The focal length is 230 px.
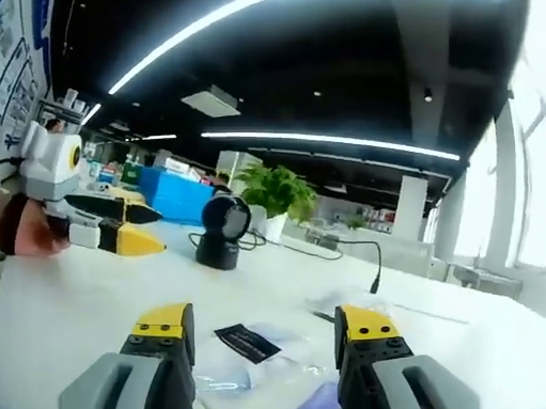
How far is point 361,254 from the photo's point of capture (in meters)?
1.100

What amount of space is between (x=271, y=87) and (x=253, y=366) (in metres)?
3.671

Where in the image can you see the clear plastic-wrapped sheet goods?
(261, 367)

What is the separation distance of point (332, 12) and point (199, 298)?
2479 millimetres

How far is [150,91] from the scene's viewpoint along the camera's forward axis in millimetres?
3976

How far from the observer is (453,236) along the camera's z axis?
10.674 feet

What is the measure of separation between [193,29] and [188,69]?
1.387 meters

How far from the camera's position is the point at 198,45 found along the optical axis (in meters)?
2.481

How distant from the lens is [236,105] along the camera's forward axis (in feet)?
13.102

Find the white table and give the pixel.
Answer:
[68, 310]

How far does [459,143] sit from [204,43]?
423.0 centimetres

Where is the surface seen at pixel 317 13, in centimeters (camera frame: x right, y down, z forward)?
(44.6, -190.5, 163.0)

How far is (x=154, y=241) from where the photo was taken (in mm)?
193

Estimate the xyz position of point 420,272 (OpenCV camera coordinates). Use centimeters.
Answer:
(70.8, 33.3, 89.1)

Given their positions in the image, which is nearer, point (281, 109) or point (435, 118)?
point (435, 118)

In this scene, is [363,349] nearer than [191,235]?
Yes

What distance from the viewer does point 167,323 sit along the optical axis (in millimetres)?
80

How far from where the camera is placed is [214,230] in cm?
39.5
